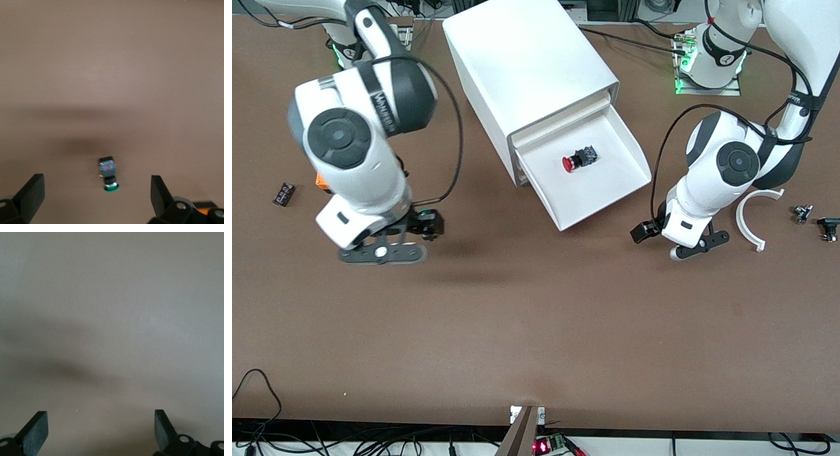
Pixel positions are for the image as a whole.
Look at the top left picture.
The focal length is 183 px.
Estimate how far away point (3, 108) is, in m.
0.41
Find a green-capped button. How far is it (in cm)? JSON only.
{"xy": [108, 177], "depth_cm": 43.5}
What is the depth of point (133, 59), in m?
0.43
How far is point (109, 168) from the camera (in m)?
0.43
